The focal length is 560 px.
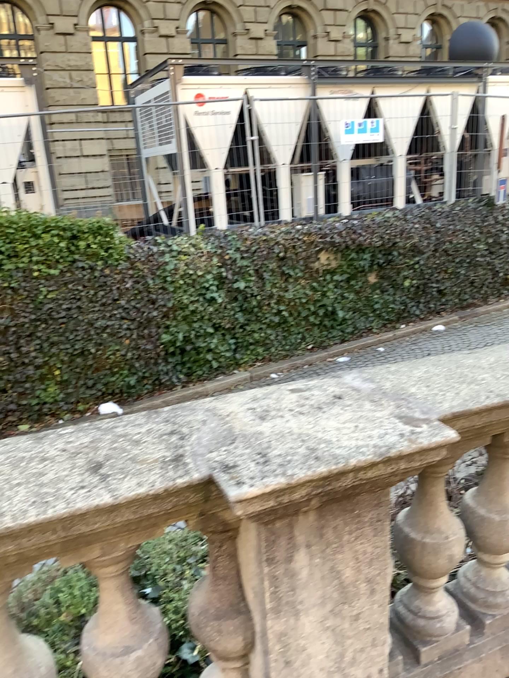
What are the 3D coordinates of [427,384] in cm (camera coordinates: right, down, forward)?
(44, 13, 144)

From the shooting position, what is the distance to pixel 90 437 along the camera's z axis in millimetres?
1175

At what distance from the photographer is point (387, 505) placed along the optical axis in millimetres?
1360

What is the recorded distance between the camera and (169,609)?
2098mm

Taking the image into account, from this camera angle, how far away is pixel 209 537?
125 cm

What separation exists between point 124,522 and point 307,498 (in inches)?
14.6

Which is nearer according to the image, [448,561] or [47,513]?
[47,513]

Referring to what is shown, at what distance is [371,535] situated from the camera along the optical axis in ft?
4.34

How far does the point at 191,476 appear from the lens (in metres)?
1.04

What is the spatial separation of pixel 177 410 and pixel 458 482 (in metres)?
1.03

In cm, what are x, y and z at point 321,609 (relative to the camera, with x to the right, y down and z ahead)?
(16, 64, 130)

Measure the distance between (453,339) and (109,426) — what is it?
45.1 inches

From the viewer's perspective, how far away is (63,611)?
2.24 meters

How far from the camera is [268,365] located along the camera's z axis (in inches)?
65.3

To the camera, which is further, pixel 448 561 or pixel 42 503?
pixel 448 561

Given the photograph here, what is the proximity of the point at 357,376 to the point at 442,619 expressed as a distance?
82cm

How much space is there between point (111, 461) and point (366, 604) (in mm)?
736

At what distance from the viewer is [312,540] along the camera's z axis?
4.06 ft

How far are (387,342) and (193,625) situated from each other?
3.20ft

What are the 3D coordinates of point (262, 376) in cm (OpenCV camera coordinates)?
(3, 12, 155)
